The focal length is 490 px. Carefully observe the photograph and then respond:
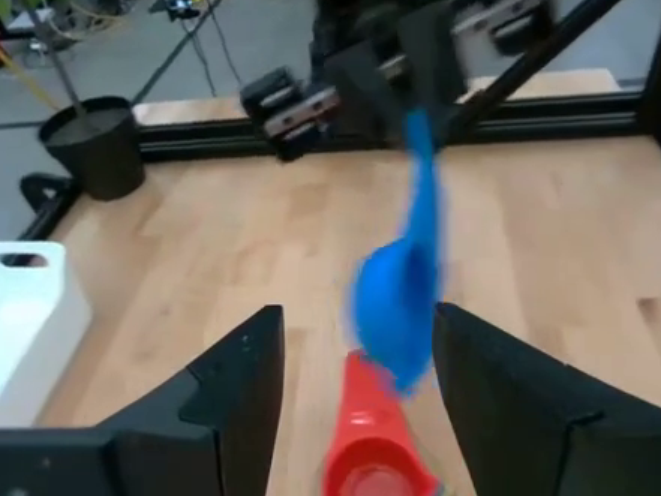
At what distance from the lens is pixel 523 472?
2.72 inches

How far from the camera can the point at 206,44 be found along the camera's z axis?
3412mm

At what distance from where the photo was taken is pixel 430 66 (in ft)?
0.869

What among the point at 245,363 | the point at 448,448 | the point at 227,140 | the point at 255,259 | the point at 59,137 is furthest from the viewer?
the point at 227,140

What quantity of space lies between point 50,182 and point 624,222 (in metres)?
0.687

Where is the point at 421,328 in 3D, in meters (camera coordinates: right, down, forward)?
(0.036, 0.032, 0.196)

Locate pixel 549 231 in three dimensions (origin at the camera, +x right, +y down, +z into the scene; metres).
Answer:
(0.221, -0.017, 0.495)

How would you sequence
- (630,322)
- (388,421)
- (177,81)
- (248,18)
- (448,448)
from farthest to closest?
(248,18), (177,81), (630,322), (448,448), (388,421)

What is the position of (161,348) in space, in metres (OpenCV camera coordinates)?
(-0.159, 0.094, 0.450)

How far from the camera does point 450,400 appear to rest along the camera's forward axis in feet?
0.313

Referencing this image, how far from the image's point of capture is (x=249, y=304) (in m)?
0.476

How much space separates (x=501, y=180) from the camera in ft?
1.848

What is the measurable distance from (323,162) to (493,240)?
0.247m

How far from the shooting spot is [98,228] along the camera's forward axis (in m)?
0.598

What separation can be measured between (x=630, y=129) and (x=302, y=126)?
480mm

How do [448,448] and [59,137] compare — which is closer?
[448,448]

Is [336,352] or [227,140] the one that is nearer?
[336,352]

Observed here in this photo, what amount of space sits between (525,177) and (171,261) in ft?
1.355

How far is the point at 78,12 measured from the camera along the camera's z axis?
4401 millimetres

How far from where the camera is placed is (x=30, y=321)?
48.9 cm

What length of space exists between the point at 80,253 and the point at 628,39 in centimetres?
289.2

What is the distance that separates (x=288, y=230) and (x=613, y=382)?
340mm

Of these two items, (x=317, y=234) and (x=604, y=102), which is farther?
(x=604, y=102)
